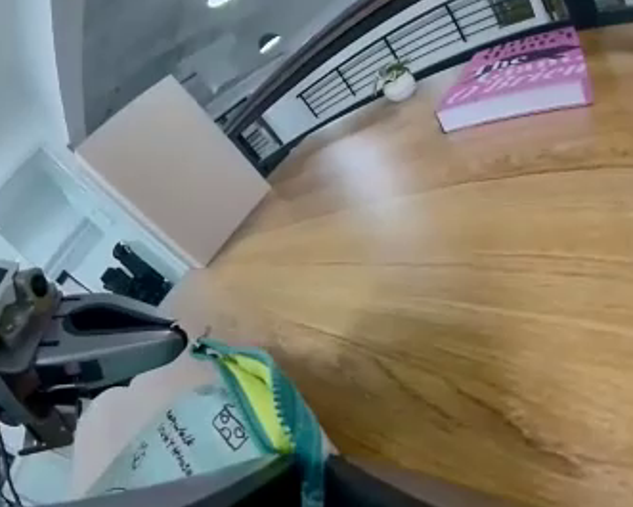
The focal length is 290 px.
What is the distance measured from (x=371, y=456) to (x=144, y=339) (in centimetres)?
16.3

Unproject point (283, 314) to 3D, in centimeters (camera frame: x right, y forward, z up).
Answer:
(-2.9, 24.7, -5.3)

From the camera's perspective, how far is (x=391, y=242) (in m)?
0.227

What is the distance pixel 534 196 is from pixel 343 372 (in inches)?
6.68

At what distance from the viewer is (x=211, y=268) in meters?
0.514

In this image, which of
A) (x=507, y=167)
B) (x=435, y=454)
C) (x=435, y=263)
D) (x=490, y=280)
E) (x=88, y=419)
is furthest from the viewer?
(x=88, y=419)

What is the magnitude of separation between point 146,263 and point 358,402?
14.009 feet

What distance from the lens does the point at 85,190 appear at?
97.98 inches

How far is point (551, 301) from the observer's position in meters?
0.114

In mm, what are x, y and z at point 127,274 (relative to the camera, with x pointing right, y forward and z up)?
(-2805, 3870, -220)

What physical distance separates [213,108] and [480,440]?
6133 millimetres

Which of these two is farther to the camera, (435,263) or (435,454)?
(435,263)

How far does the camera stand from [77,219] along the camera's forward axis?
12.480 ft

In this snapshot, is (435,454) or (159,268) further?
(159,268)

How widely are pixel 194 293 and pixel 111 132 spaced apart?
1.077ft

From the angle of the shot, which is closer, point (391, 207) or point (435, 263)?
point (435, 263)

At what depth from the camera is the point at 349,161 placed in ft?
1.464

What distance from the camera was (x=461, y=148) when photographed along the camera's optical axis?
269 millimetres

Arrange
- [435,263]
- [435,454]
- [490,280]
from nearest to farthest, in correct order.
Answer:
[435,454] → [490,280] → [435,263]

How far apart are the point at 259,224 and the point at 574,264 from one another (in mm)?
455

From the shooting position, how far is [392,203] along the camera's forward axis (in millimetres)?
269

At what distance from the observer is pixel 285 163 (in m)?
0.784

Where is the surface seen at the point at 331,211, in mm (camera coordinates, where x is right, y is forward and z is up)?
(18, 346, 50)
